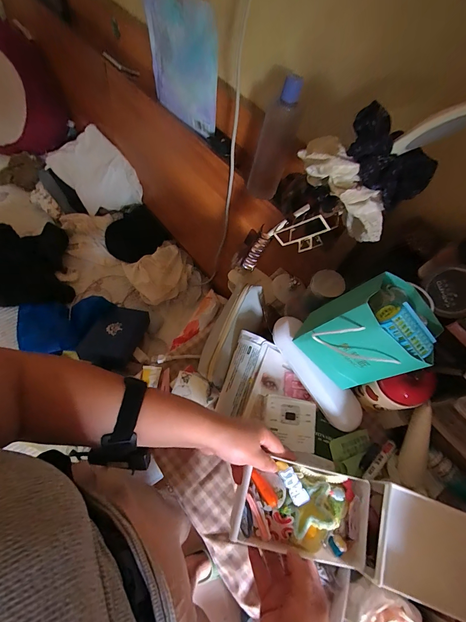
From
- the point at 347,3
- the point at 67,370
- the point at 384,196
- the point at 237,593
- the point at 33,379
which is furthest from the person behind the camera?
the point at 347,3

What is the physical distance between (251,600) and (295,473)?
19.1 cm

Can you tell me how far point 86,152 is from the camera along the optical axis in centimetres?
104.5

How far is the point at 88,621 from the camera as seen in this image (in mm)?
160

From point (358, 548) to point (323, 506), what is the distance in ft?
0.214

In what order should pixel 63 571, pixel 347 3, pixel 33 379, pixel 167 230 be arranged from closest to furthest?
1. pixel 63 571
2. pixel 33 379
3. pixel 347 3
4. pixel 167 230

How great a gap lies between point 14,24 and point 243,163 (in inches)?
40.33

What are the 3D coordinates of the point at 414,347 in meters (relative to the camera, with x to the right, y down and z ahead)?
(0.208, 0.042, 0.339)

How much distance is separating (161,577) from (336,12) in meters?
0.943

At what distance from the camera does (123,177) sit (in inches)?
39.49

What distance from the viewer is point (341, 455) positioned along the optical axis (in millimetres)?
475

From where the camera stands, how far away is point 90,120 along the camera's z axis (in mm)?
1106

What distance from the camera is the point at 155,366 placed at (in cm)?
54.1

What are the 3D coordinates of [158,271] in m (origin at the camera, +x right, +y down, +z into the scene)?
(-0.245, -0.130, 0.966)

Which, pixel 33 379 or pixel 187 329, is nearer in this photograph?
pixel 33 379

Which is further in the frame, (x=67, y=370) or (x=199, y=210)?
(x=199, y=210)

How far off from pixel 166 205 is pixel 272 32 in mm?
587

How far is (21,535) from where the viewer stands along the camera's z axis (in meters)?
0.162

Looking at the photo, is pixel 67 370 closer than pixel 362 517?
Yes

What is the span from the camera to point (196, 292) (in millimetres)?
981

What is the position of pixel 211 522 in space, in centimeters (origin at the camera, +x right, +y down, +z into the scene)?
(-3.2, 31.6, 44.2)

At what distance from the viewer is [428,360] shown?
13.45 inches

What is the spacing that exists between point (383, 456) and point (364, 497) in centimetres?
12.3
